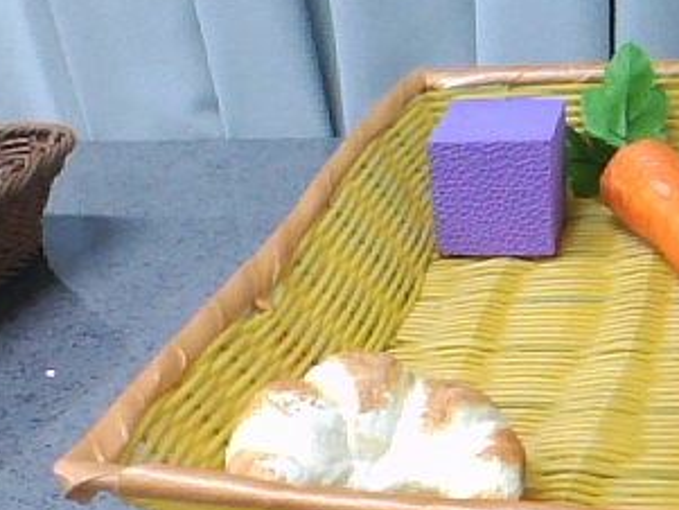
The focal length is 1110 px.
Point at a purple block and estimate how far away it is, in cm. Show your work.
Pixel: (499, 147)
Opposite edges: (497, 100), (497, 256)
Apparent size = 256 - 100 = 156 px
Actual size ≈ 7.8 cm
Depth = focal length * actual size / apparent size = 1110 * 7.8 / 156 = 55.5 cm
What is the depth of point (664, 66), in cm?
57.9
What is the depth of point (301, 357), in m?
0.452
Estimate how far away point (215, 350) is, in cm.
40.9
